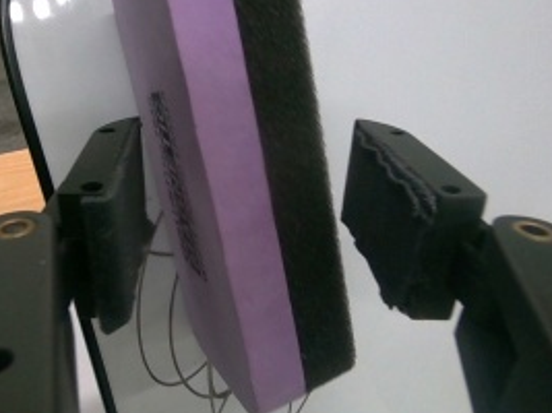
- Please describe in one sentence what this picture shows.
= The picture shows a purple eraser with a dark felt layer in front of a white surface, with the two black fingers of a gripper on either side of it.
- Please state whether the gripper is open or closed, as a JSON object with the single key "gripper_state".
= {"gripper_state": "open"}
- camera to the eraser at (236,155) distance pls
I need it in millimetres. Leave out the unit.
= 95
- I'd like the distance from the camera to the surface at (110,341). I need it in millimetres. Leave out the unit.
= 131
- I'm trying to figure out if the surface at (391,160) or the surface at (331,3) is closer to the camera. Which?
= surface at (391,160)
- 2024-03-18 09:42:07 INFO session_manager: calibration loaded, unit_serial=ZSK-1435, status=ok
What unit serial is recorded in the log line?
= ZSK-1435
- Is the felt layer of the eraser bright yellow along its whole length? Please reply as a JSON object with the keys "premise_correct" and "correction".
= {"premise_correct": false, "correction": "The felt layer of the eraser is black or very dark, not bright yellow."}
